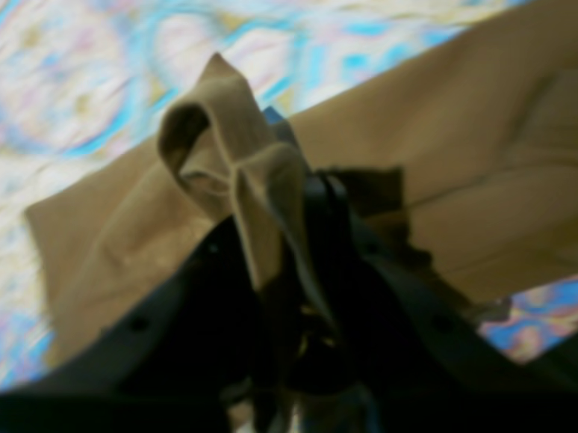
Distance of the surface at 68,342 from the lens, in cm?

The distance from the camera to the surface at 68,342 is 18.5 cm.

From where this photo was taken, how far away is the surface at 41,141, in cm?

In this image, the depth of the surface at 41,141 is roughly 18.5 cm.

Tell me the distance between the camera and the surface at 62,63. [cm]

From the viewpoint of this photo, the surface at 62,63 is 17.9 cm away.

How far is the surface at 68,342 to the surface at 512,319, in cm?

In the real scene, the surface at 68,342 and the surface at 512,319 are separated by 24.6 cm, point to point.

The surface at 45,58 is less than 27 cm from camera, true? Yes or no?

Yes

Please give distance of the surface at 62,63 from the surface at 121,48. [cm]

The distance separating the surface at 62,63 and the surface at 121,48 is roughly 3.4 cm.

